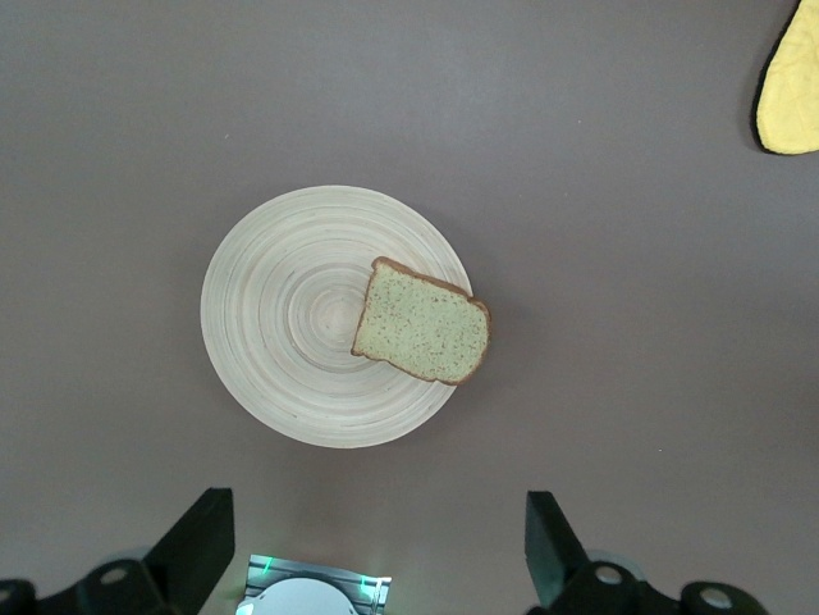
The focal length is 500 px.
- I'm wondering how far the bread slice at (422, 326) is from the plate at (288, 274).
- Roughly 160 mm.
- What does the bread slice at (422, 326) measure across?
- Somewhere near 140 mm.
